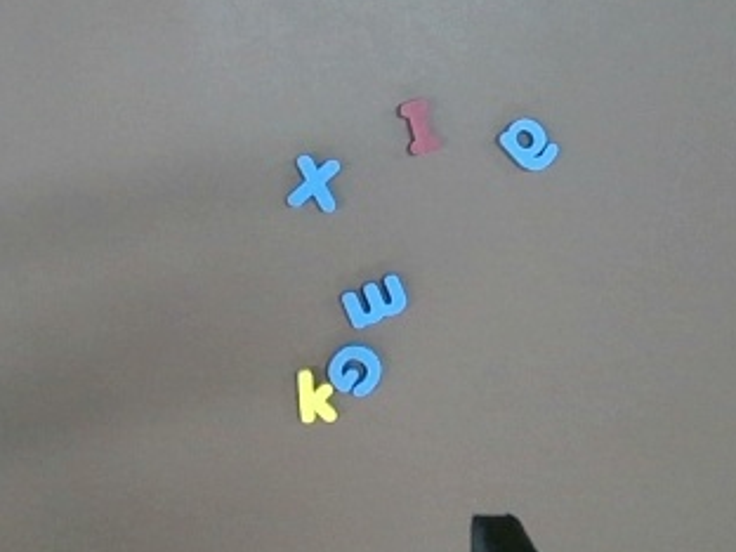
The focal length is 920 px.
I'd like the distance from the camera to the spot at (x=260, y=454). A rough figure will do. 57 centimetres.
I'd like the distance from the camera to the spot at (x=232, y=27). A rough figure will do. 52 centimetres.
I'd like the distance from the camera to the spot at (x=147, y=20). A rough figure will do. 51 centimetres.
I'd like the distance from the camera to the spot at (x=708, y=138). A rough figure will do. 56 centimetres.
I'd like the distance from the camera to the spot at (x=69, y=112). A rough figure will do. 51 centimetres.
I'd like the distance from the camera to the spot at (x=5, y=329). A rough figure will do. 54 centimetres.
